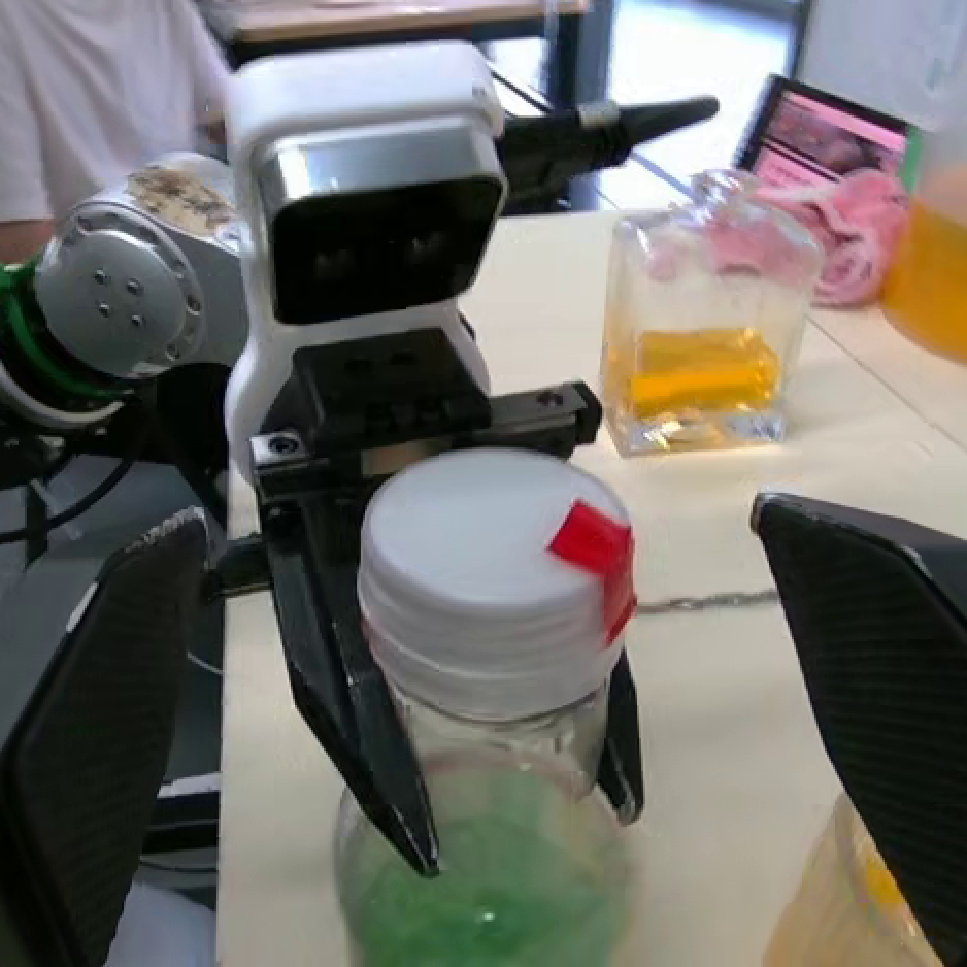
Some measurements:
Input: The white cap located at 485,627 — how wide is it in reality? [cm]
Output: 3.1 cm
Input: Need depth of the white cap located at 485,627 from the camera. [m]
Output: 0.095 m
